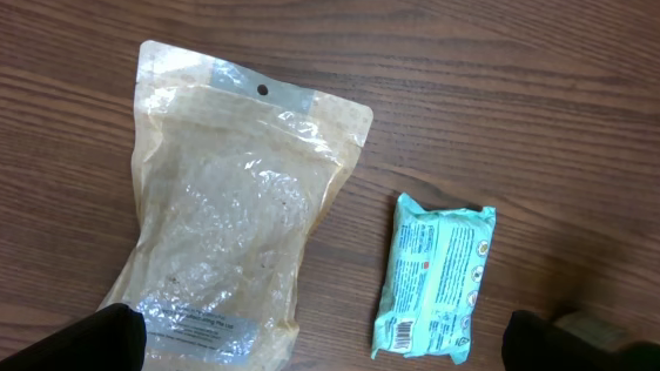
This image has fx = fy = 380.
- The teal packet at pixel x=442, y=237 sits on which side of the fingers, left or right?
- Right.
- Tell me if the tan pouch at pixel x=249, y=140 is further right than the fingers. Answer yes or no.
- No.
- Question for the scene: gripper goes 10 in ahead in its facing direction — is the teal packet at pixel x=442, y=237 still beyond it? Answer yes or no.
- No.
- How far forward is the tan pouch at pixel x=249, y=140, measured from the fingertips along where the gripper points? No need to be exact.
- 17 cm.
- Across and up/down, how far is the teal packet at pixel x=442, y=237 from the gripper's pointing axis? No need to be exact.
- Right by 9 cm, down by 8 cm.
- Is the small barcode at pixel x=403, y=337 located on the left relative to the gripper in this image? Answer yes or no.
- No.
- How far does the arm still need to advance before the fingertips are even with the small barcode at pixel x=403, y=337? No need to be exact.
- 14 cm.
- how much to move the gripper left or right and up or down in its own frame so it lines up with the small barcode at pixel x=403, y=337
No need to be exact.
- Right by 6 cm, down by 15 cm.
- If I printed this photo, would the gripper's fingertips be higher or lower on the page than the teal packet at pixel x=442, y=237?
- Lower.
